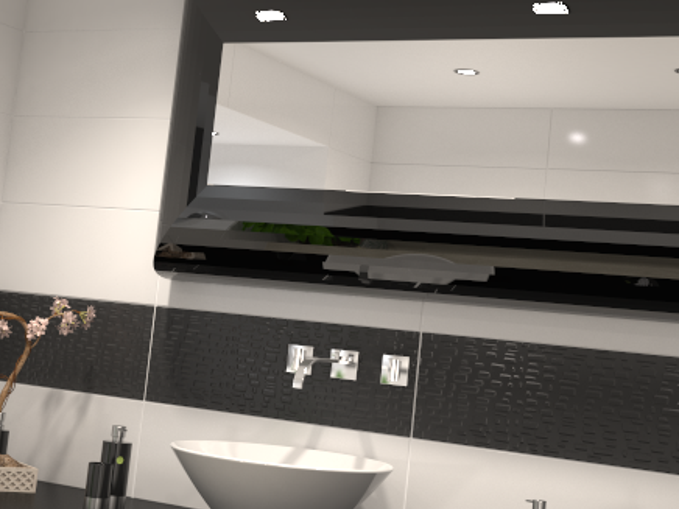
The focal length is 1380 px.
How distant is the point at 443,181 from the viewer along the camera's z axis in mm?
3412

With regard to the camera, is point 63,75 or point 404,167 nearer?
point 404,167

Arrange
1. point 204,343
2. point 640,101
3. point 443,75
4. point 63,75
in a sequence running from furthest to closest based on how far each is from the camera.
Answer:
point 63,75, point 204,343, point 443,75, point 640,101

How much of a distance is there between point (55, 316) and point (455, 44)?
1.48 m

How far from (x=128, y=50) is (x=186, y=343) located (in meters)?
0.93

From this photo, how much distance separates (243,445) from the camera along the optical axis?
3.72 metres

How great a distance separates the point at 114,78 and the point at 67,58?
204mm

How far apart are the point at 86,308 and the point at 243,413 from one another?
2.10 ft

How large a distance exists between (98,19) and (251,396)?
1.31 m

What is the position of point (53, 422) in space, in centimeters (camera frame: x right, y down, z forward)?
(-87, 51, 420)

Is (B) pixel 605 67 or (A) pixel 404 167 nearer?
(B) pixel 605 67

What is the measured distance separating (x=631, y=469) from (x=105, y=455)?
1.36 meters

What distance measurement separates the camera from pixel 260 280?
12.5 feet

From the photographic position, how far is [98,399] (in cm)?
413

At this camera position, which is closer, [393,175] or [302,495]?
[302,495]

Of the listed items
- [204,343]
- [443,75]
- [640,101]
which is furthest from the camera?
[204,343]

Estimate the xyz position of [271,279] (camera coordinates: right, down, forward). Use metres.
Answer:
(-0.18, 0.07, 3.76)

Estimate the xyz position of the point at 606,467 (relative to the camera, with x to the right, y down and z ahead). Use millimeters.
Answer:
(650, 518, 3422)

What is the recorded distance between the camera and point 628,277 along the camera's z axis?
3.23m

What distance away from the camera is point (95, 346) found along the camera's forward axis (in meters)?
4.16

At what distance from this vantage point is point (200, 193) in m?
3.74

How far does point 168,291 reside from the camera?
4058mm

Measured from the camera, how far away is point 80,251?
13.9 ft
